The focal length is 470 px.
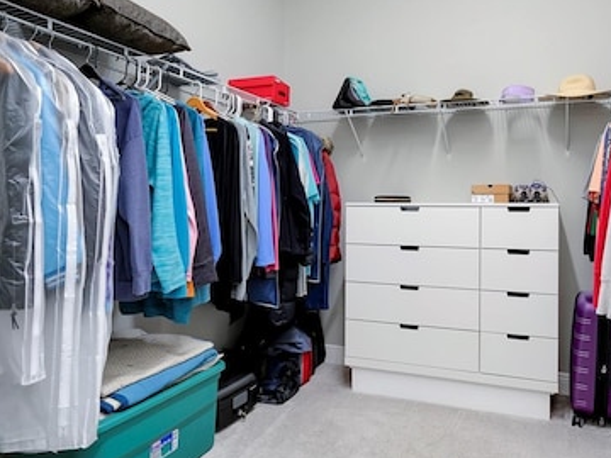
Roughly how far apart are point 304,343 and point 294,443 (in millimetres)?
692

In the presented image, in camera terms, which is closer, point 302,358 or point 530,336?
point 530,336

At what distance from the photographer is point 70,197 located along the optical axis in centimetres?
129

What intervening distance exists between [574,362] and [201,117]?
207 cm

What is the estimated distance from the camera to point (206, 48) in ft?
8.81

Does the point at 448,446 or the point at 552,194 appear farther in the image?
the point at 552,194

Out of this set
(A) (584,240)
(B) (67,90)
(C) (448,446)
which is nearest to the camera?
(B) (67,90)

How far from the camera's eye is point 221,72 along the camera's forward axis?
280 centimetres

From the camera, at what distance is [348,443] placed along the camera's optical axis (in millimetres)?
2101

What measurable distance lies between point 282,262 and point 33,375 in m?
1.29

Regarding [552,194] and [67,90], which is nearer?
[67,90]

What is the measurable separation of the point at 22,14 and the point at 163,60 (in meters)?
0.62

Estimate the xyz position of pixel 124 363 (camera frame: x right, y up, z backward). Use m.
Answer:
(-0.64, -0.49, -1.84)

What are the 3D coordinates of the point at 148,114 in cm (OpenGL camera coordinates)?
(-53, 40, -172)

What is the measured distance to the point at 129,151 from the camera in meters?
1.58

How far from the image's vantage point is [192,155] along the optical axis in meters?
1.82

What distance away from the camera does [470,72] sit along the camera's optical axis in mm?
2740

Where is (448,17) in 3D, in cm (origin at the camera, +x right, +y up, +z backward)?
(90, 132, -280)

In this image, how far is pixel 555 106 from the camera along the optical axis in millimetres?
2501

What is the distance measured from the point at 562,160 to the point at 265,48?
2.03 meters

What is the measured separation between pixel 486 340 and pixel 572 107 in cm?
141

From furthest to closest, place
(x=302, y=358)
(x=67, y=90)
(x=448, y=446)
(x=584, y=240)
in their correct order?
1. (x=302, y=358)
2. (x=584, y=240)
3. (x=448, y=446)
4. (x=67, y=90)

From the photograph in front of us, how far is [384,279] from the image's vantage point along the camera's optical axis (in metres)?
2.60
